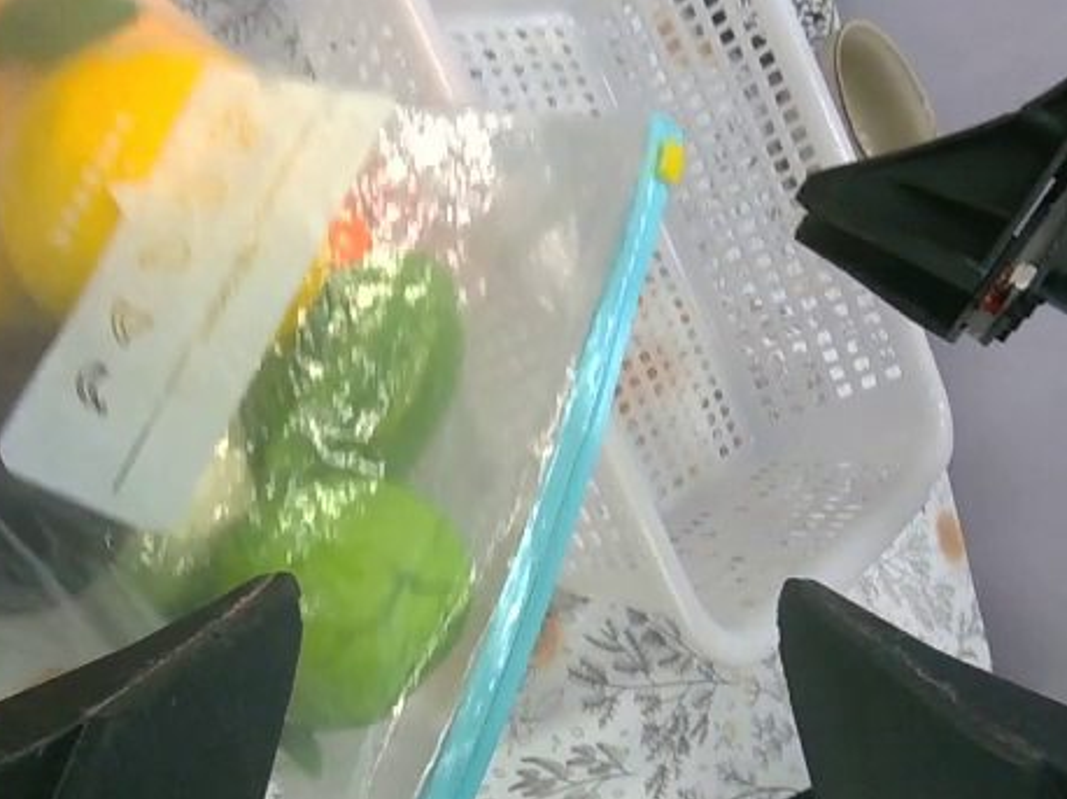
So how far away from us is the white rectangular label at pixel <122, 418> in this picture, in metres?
0.194 m.
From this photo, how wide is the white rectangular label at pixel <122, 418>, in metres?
0.039 m.
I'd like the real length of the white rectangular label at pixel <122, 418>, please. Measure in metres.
0.104 m.
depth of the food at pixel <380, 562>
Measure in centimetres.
23.1 cm.
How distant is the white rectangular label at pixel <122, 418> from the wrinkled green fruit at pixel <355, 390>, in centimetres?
5.6 cm.
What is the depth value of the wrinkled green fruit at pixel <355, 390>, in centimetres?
22.9 cm.
